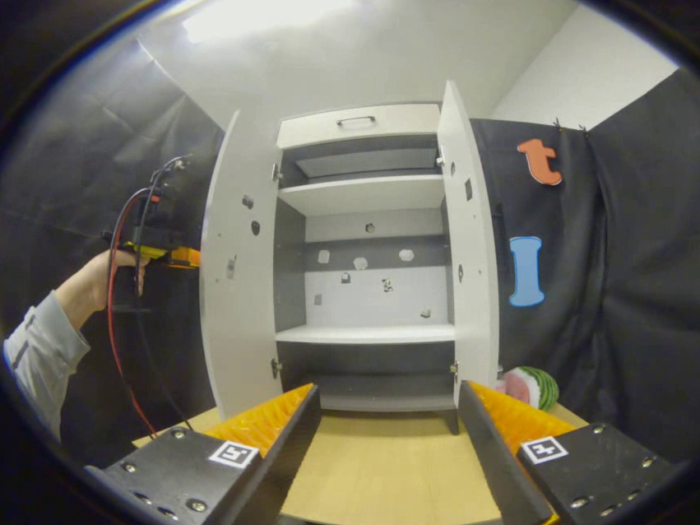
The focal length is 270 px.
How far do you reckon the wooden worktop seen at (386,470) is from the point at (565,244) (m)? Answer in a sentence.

A straight line from the wooden worktop seen at (386,470) to the point at (565,244) would be 1.094 m long.

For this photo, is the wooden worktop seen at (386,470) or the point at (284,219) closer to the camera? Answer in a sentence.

Between the point at (284,219) and the wooden worktop seen at (386,470), the nearer to the camera turns out to be the wooden worktop seen at (386,470).

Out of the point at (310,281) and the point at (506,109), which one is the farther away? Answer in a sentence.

For the point at (310,281) versus the point at (506,109), the deeper object is the point at (506,109).

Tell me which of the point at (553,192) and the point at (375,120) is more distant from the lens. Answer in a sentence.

Of the point at (553,192) and the point at (375,120), the camera is farther from the point at (553,192).

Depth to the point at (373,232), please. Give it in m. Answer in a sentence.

From the lens, the point at (373,232) is about 0.930 m away.

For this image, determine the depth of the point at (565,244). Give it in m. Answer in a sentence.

In camera coordinates, the point at (565,244) has a depth of 0.804 m.

